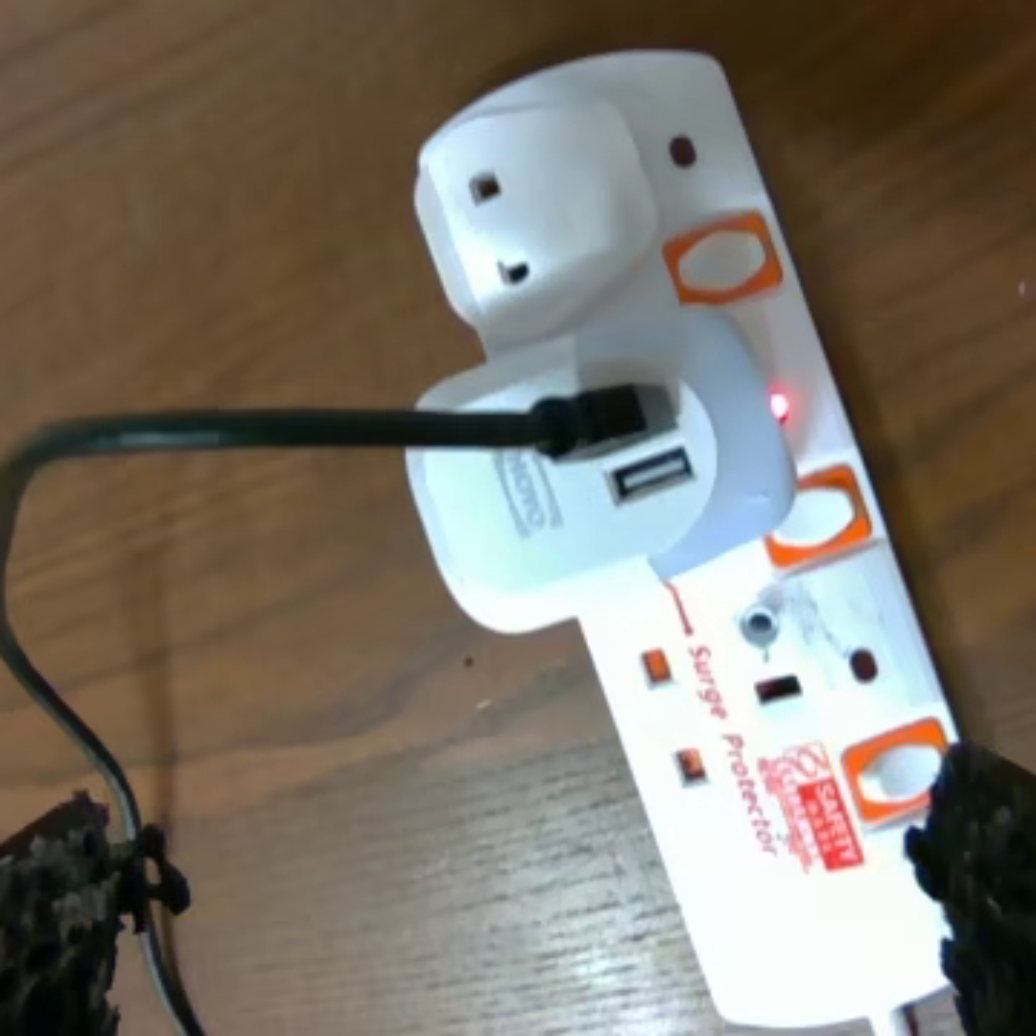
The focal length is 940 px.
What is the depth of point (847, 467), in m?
0.190
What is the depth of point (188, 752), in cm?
26.9
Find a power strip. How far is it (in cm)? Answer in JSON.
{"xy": [605, 240], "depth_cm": 18.9}
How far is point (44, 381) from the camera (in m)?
0.272
